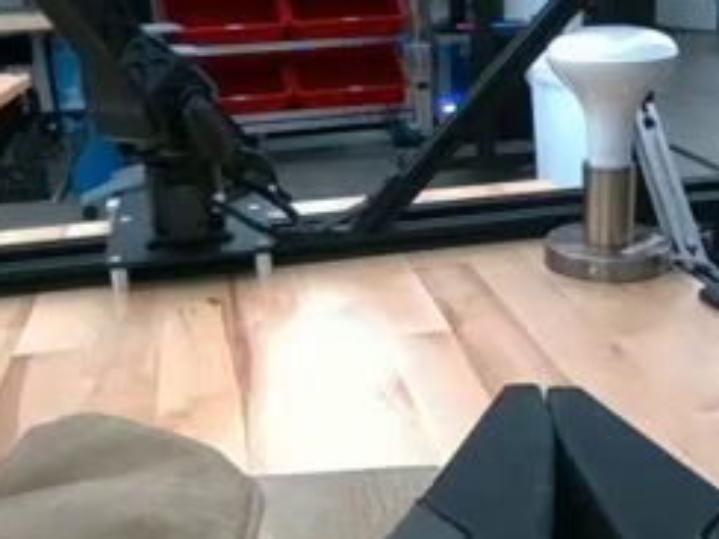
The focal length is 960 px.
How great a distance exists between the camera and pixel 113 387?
58.4 centimetres

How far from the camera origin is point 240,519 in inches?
13.50

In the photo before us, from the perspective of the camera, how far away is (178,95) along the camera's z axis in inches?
27.90

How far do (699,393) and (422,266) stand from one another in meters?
0.285

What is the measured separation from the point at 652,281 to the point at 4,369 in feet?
1.469

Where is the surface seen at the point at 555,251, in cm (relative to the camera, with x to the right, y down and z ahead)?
(15.1, -1.4, 72.0)

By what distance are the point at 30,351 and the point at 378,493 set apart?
0.346 metres

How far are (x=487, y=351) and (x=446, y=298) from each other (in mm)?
96

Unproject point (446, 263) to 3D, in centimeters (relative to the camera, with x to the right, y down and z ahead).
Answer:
(7.1, -0.5, 76.0)

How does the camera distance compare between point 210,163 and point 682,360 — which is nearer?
point 682,360

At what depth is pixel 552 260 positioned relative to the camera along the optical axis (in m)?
0.727

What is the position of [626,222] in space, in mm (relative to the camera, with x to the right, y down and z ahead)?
(206, -36, 717)

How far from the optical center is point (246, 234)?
782 mm

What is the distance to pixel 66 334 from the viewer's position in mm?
667

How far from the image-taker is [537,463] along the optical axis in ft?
0.270

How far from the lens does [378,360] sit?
1.931ft

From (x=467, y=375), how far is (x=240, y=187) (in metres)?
0.297

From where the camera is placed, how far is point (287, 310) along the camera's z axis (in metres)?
0.682

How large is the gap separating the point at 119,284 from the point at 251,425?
0.266 metres

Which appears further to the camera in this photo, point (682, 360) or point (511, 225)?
point (511, 225)
